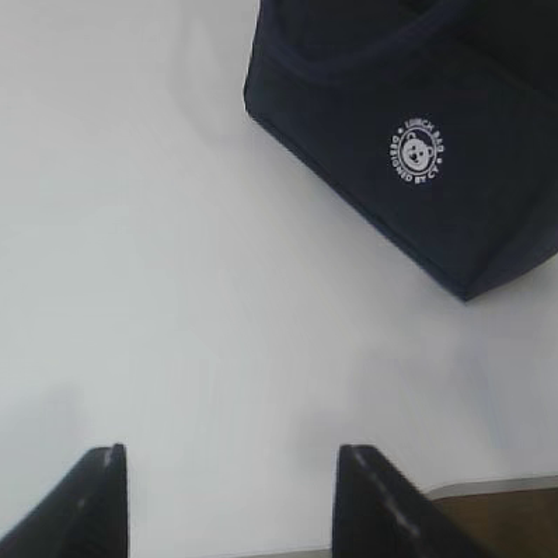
Query: Q: lateral offset of the lunch bag seen at <471, 128> from the end effector's fingertips. Round it.
Result: Right 11 cm
Query: Tell me the along-axis distance from the gripper's tips to the lunch bag seen at <471, 128>. Round it.
Result: Approximately 22 cm
